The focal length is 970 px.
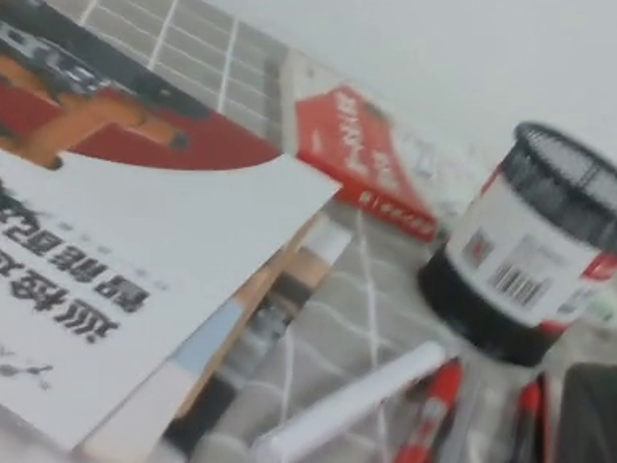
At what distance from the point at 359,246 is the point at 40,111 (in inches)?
7.58

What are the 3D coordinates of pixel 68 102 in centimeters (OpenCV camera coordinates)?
(-11.7, -6.3, 47.0)

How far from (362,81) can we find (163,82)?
0.872 feet

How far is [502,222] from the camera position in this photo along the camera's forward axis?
506 mm

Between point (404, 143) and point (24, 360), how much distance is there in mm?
419

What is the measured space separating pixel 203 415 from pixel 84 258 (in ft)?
0.245

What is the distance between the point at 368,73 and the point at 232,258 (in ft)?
1.290

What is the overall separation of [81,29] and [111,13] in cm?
8.6

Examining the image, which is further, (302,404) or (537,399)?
(537,399)

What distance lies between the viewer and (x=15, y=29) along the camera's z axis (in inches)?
20.18

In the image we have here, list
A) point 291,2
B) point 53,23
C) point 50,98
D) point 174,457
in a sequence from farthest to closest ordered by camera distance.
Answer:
point 291,2, point 53,23, point 50,98, point 174,457

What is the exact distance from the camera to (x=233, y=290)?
1.302 ft

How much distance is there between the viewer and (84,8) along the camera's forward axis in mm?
623

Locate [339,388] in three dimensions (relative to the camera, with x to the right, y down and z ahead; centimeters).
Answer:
(1.3, 6.7, 41.7)

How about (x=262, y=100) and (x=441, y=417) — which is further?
(x=262, y=100)

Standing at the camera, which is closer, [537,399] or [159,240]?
[159,240]

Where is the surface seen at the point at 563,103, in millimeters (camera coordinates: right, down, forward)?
(201, -101, 784)

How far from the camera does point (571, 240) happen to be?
1.608ft

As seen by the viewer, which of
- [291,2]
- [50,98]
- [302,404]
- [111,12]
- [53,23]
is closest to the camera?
[302,404]

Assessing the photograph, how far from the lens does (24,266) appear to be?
34.1 centimetres

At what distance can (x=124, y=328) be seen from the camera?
33.8cm

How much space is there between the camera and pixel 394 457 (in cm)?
39.8

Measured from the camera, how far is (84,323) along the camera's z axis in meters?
0.330
